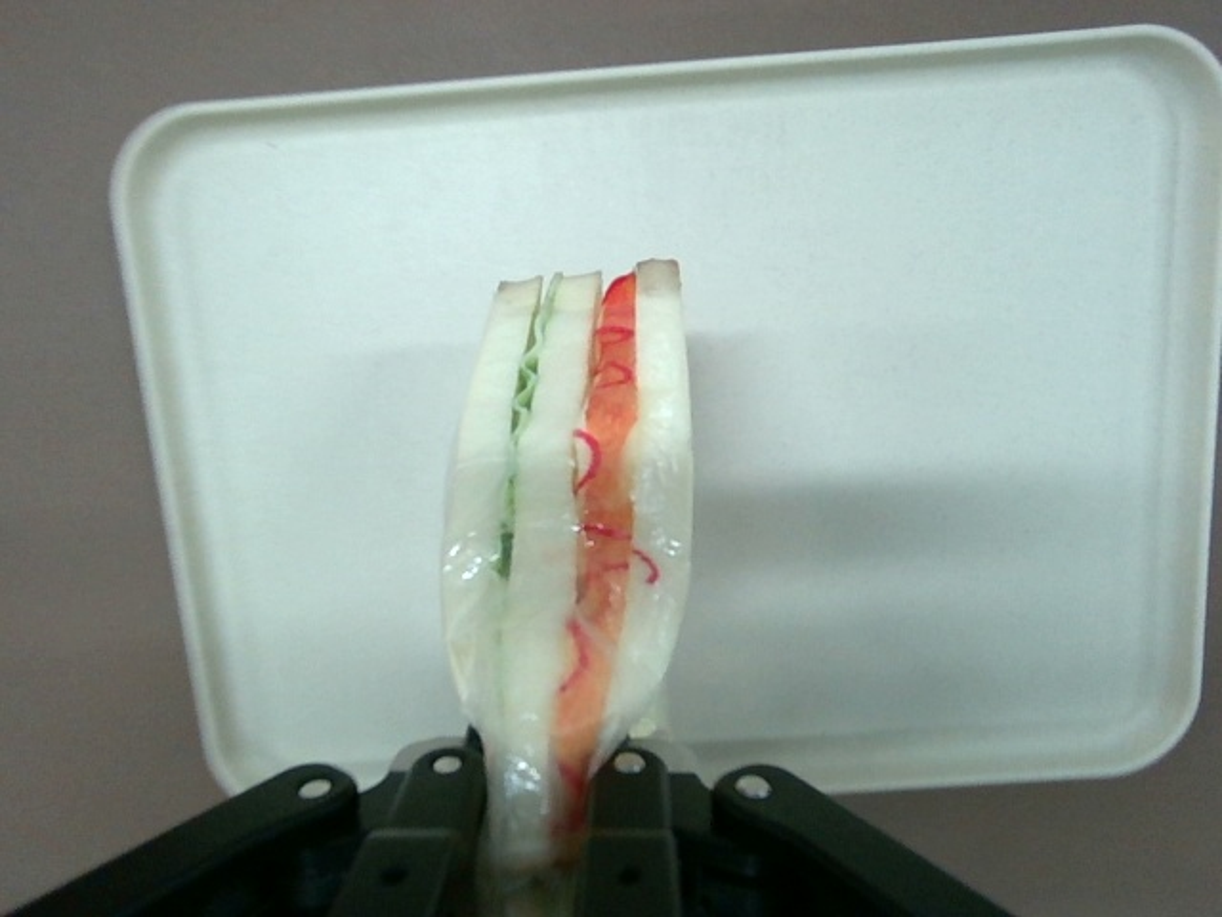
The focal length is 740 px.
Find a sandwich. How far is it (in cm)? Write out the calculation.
Location: (569, 554)
Edge pixels: (442, 584), (688, 584)
Size in pixels = 688 − 442 = 246 px
Real size ≈ 4.6 cm
Distance = focal length × real size ÷ size in pixels = 740 × 4.6 ÷ 246 = 13.8 cm
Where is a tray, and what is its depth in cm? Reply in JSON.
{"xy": [955, 383], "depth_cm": 27.0}
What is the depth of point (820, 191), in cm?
26.1
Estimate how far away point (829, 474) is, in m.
0.276
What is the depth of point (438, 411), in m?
0.275
